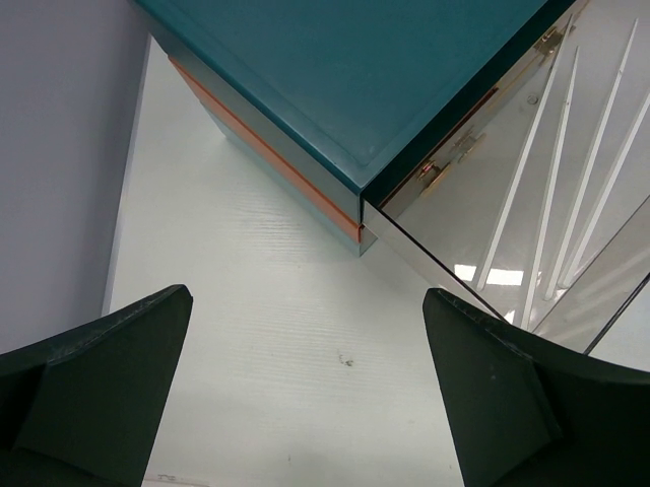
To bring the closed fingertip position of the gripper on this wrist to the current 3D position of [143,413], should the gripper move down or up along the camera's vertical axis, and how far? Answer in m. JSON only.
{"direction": "down", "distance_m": 0.030}

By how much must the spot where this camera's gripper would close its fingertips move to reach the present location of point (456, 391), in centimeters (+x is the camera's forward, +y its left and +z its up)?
(-3.3, -4.5, -2.5)

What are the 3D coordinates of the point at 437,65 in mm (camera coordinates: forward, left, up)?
(227, -67, 107)

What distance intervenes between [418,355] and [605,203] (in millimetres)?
265

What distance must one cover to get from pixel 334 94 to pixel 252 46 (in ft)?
0.203

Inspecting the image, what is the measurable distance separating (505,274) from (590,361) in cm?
37.6

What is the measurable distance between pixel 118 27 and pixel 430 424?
2.025ft

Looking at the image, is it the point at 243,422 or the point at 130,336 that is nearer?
the point at 130,336

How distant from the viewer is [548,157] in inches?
17.60

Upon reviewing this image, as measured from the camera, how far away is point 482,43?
0.227 m

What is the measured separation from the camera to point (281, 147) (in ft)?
0.895

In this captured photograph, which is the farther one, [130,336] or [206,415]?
[206,415]

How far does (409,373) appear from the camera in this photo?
1.367 feet

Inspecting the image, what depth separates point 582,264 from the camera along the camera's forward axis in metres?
0.421

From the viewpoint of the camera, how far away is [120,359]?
0.099m

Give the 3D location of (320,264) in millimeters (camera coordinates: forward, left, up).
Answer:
(450, 1, -16)

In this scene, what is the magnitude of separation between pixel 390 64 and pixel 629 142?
37.2cm

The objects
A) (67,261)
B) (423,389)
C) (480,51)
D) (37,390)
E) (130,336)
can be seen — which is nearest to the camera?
(37,390)

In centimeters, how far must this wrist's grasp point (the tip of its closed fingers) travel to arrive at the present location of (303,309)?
29.7

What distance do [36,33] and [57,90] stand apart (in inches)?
2.13

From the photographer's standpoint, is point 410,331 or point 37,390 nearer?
point 37,390

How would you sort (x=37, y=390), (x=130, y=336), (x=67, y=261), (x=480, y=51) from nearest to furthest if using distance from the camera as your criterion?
(x=37, y=390) < (x=130, y=336) < (x=480, y=51) < (x=67, y=261)

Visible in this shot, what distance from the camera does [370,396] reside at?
16.39 inches

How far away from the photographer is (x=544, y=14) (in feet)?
0.823

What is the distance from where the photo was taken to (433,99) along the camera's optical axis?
22.3 cm

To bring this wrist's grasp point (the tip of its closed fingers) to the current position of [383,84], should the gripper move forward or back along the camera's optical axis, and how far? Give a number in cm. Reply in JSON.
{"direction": "forward", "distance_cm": 7.9}

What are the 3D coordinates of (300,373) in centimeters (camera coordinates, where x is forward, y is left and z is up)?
(42.8, 2.3, -13.3)
